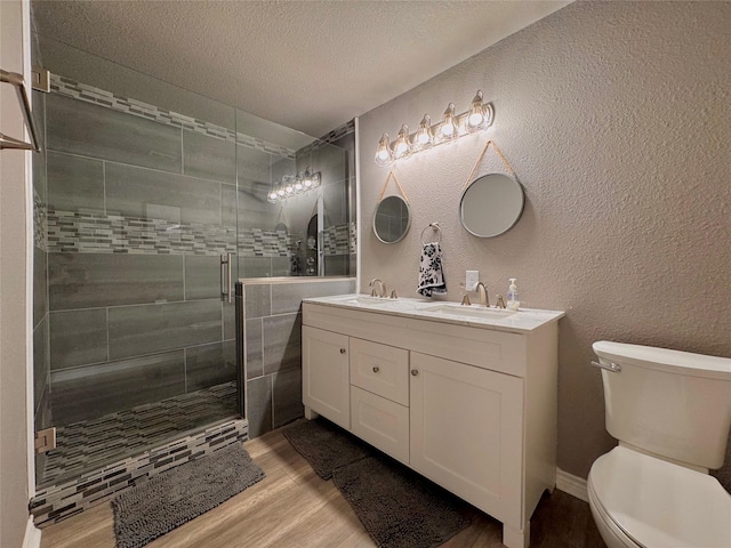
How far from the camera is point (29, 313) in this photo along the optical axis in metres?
1.30

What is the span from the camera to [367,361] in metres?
1.72

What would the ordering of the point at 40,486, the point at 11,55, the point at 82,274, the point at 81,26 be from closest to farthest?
the point at 11,55, the point at 40,486, the point at 81,26, the point at 82,274

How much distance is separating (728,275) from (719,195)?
297mm

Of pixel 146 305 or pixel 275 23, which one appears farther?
pixel 146 305

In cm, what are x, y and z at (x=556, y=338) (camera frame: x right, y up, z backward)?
(93, -31, -151)

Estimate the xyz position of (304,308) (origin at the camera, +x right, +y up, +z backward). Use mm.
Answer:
(-426, -243, -2168)

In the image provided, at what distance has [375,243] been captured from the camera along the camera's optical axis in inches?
97.4

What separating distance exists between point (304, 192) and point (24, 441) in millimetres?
2135

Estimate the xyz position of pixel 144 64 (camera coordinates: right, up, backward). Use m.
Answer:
(-1.38, 1.31, -1.94)

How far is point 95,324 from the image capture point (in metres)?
2.12

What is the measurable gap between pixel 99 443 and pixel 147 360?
676mm

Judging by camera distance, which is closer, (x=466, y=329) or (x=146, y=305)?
(x=466, y=329)

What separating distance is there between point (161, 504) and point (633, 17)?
2.97m

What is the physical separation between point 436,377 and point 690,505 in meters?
0.82

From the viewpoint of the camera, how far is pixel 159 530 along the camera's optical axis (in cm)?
127

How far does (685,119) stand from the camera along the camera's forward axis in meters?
1.22

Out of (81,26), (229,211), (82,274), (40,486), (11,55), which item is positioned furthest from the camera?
(229,211)

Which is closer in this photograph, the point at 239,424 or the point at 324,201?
the point at 239,424

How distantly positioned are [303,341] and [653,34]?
2366 millimetres

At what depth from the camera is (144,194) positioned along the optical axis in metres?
2.30

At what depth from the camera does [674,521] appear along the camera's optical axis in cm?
83

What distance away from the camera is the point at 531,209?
1631 millimetres
